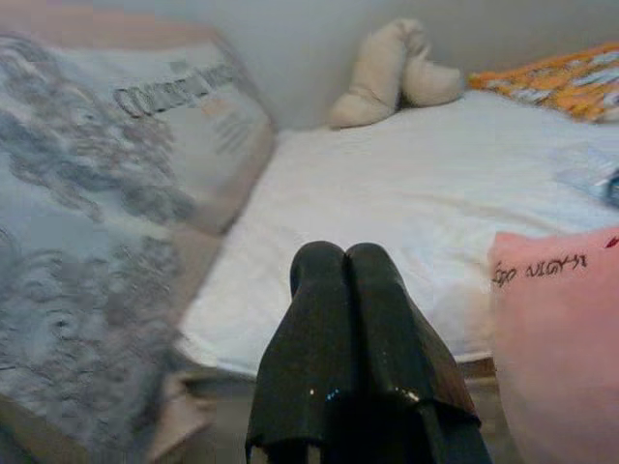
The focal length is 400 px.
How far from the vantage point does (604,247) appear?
0.287 metres

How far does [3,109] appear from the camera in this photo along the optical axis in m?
0.448

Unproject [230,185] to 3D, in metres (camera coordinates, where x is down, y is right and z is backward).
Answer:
(-0.104, -0.174, -0.835)

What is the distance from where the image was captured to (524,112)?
0.979 meters

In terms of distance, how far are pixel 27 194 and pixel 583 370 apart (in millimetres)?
536

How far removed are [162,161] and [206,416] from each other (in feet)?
1.324

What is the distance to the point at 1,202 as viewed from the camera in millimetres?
396

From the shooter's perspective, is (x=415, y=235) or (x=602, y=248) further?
(x=415, y=235)

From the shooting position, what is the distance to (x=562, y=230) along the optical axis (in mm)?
506

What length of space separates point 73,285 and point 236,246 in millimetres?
306

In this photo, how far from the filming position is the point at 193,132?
31.46 inches

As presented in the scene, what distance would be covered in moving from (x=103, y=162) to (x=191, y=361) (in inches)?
11.59

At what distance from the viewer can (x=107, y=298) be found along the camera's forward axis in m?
0.444

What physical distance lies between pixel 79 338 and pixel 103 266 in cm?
9.5

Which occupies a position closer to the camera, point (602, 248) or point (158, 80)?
point (602, 248)

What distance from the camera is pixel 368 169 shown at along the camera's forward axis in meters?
0.884

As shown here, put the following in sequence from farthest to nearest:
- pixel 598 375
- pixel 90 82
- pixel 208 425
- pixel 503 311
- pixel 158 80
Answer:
pixel 158 80 → pixel 90 82 → pixel 208 425 → pixel 503 311 → pixel 598 375

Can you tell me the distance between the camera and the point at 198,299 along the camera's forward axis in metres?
0.571

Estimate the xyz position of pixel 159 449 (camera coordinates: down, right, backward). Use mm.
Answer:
(254, -181, -464)

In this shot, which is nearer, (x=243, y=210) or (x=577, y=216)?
(x=577, y=216)

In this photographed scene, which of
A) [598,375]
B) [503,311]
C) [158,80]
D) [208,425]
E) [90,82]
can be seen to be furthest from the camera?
[158,80]

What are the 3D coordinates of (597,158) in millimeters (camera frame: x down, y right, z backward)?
(-129, 479, -660)

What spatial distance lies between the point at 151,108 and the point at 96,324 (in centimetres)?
43.6
